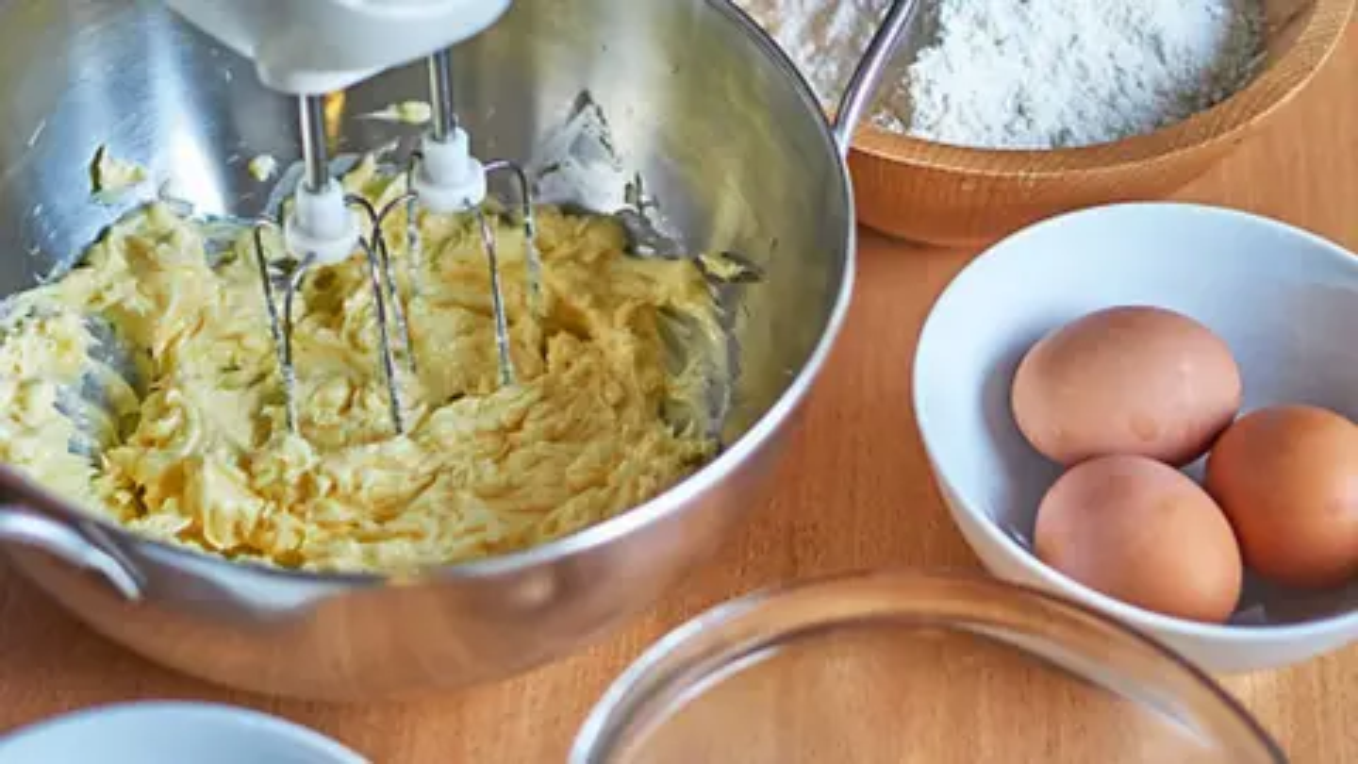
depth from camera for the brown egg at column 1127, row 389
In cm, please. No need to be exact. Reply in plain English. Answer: In camera coordinates, the brown egg at column 1127, row 389 has a depth of 73 cm.
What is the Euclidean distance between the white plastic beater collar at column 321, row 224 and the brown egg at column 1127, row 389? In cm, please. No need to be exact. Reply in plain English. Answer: The real-world distance between the white plastic beater collar at column 321, row 224 and the brown egg at column 1127, row 389 is approximately 21 cm.
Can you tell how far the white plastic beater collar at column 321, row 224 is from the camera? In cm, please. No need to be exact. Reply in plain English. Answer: The z-distance from the camera to the white plastic beater collar at column 321, row 224 is 70 cm.
